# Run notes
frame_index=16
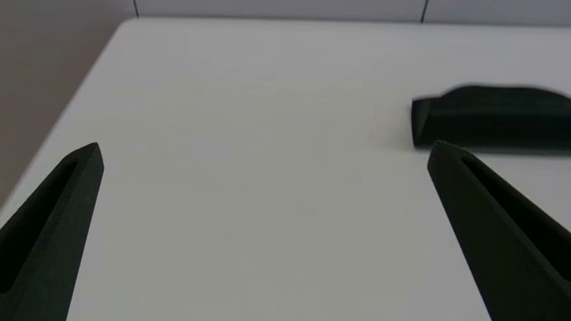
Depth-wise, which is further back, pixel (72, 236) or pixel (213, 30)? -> Pixel (213, 30).
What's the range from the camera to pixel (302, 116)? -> 47.2 cm.
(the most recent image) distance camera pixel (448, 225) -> 37.6 cm.
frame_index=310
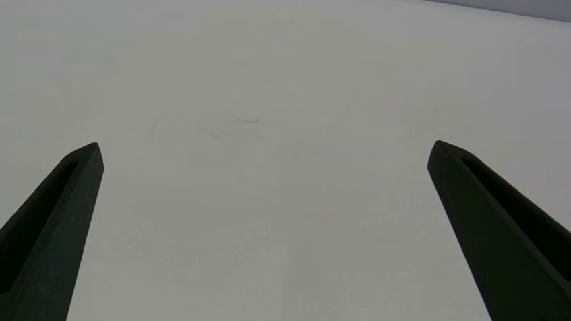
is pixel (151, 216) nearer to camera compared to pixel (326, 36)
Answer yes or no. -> Yes.
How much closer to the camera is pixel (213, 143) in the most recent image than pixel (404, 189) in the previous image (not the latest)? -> 10.0 cm.
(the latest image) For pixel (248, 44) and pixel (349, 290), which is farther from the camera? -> Pixel (248, 44).
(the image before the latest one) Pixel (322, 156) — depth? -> 42.9 cm.
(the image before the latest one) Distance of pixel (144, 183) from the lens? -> 39.9 cm.
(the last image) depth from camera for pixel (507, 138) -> 38.1 cm.
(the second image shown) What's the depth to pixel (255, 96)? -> 36.0 cm.
